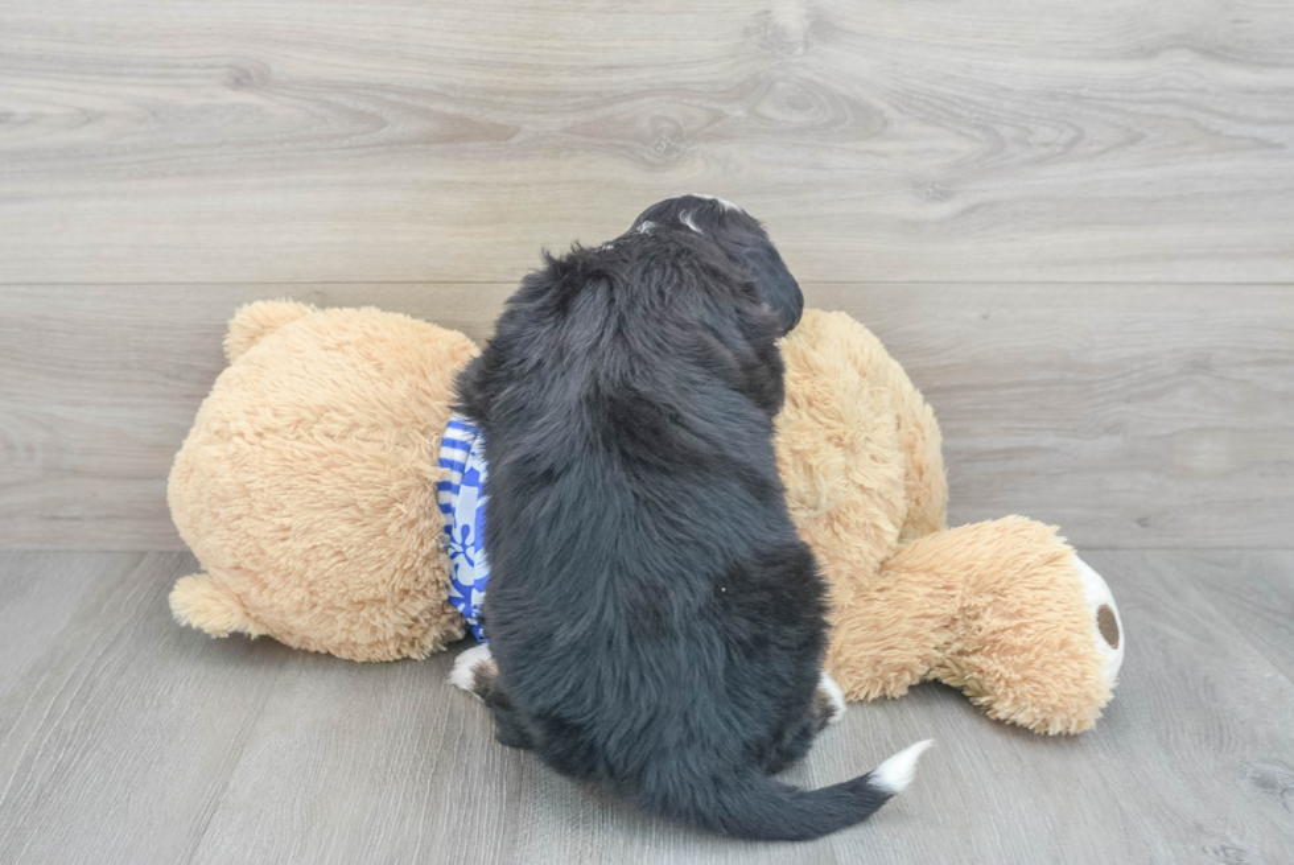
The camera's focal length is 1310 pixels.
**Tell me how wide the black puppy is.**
15.5cm

